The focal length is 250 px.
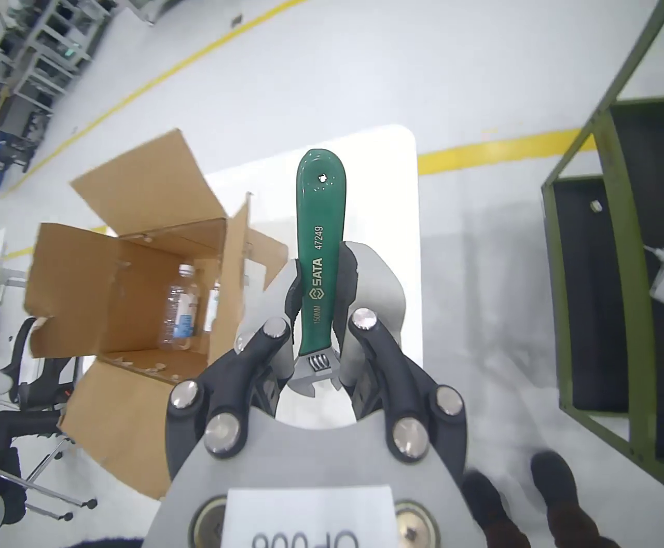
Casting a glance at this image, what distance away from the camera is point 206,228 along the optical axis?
41.8 centimetres

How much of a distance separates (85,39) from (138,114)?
2690 millimetres

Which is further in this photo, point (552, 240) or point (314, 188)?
point (552, 240)

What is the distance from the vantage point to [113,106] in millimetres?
2517

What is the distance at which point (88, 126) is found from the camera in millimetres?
2725

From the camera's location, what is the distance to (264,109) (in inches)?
59.18

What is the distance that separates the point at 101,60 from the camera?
121.41 inches

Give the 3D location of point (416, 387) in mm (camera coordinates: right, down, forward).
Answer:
(26, 34, 68)

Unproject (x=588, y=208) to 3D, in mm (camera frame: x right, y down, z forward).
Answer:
(785, -163, 661)

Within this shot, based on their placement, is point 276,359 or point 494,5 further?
point 494,5

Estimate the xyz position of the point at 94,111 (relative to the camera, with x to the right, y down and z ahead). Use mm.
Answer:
(-2665, -1794, 2742)

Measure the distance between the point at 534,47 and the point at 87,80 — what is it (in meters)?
4.955

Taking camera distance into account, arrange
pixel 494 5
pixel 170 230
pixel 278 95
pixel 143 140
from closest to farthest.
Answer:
pixel 170 230
pixel 494 5
pixel 278 95
pixel 143 140

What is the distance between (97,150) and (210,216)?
3181mm

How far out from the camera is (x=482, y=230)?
88.3 cm

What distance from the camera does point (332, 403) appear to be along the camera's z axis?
39.8 centimetres

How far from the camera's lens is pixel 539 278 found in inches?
30.87

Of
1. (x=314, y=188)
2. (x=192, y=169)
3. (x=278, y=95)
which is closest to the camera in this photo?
(x=314, y=188)

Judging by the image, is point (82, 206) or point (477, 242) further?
point (82, 206)

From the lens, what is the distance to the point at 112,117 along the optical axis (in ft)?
8.084

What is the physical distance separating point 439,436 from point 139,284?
622 mm

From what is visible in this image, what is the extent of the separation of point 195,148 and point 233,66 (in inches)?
25.93

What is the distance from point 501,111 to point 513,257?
0.587 meters
